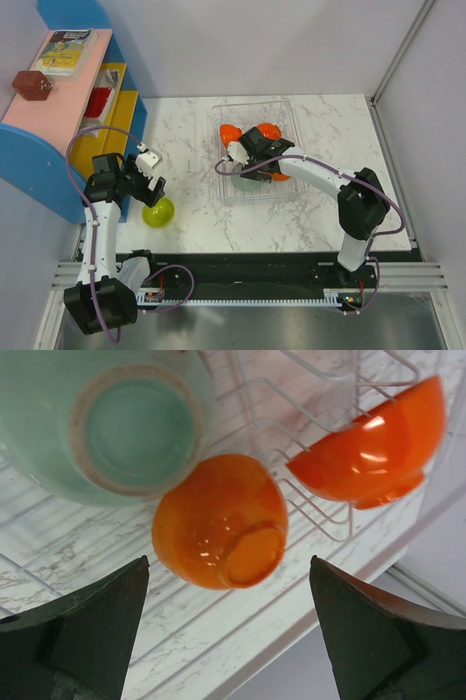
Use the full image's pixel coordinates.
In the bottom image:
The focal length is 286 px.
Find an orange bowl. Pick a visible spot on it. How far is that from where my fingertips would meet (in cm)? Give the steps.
Where the fingertips would meet: pixel (228, 565), depth ~ 14.9 cm
Orange bowl: pixel (218, 521), depth ~ 18.8 cm
Forward = object depth - fingertip depth = 18.8 - 14.9 = 3.9 cm
Right of the fingertips ~ -0.7 cm
Down from the fingertips ~ -2.4 cm
Straight-line distance = sqrt(forward**2 + right**2 + down**2) = sqrt(3.9**2 + (-0.7)**2 + (-2.4)**2) = 4.6 cm
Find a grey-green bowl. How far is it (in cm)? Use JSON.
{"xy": [134, 423], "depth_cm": 10.8}
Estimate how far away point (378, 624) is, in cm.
8.0
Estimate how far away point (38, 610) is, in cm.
8.4
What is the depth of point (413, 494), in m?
0.493
